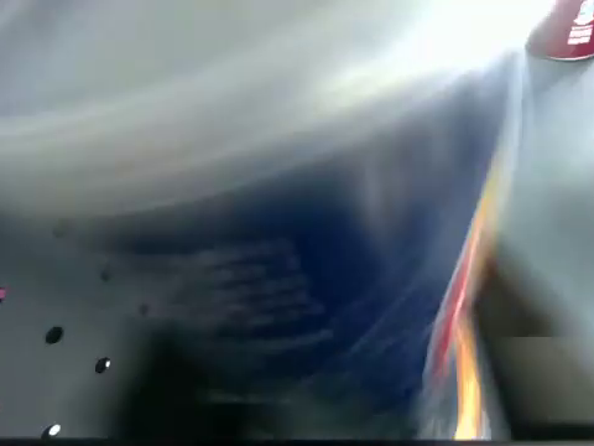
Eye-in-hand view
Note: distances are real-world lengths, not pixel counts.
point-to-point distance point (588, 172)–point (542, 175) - 2.9 cm.
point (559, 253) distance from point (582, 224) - 2.8 cm.
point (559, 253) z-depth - 23.4 cm.
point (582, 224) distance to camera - 24.4 cm.
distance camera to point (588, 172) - 26.7 cm.
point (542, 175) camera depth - 27.1 cm.
